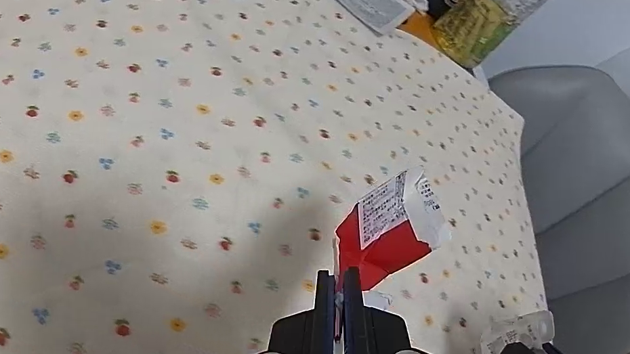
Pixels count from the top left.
<question>width of the red-and-white wrapper at pixel (x=395, y=223) (millimetres)?</question>
<answer>About 45 millimeters.</answer>
<question>Estimate depth: the red-and-white wrapper at pixel (x=395, y=223). Report lengths in millimetres.</question>
<answer>About 148 millimeters.</answer>
